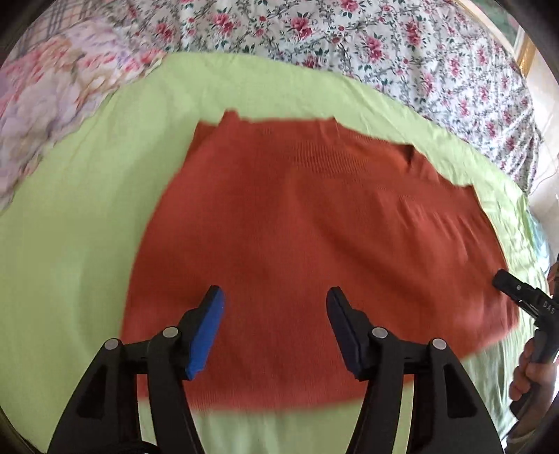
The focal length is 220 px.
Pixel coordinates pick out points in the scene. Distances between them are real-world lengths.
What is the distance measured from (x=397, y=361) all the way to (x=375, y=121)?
0.362 meters

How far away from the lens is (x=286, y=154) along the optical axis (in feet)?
0.686

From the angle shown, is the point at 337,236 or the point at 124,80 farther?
the point at 124,80

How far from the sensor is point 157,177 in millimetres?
185

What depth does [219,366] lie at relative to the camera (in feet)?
0.344

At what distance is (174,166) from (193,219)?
9.0 centimetres

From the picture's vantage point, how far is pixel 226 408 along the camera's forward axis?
0.308ft

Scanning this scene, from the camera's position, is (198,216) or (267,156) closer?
(198,216)

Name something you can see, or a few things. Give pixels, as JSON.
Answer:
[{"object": "light green sheet", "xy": [69, 226]}]

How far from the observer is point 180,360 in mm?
60

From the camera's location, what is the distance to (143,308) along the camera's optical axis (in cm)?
10.6

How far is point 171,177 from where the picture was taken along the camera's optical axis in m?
0.188

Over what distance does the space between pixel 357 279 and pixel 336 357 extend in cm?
6.4

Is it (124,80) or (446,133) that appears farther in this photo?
(446,133)

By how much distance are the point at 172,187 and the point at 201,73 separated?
263 mm

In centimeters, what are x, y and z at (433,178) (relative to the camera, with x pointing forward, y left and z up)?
(27.1, -25.3, 9.2)

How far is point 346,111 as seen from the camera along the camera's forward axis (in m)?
0.291

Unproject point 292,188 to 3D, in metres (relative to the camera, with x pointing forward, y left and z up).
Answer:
(0.186, -0.014, 0.042)
